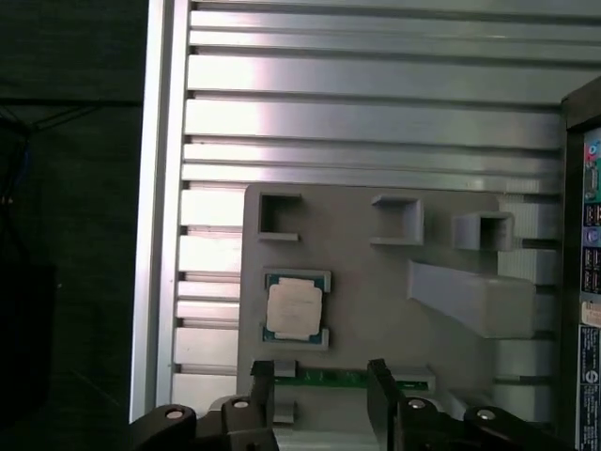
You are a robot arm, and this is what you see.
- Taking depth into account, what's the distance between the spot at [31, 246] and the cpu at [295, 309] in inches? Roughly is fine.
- 48 inches.
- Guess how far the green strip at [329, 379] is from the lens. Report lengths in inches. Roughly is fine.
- 12 inches.
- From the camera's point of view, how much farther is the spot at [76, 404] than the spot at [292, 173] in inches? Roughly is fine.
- 33 inches.
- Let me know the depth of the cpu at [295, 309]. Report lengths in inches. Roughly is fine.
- 12 inches.
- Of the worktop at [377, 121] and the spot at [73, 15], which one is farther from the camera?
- The spot at [73, 15].
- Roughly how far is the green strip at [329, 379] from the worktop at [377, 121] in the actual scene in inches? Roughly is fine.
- 9 inches.
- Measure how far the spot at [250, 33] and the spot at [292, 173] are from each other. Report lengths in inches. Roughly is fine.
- 5 inches.
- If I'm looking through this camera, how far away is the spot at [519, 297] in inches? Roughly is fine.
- 7 inches.
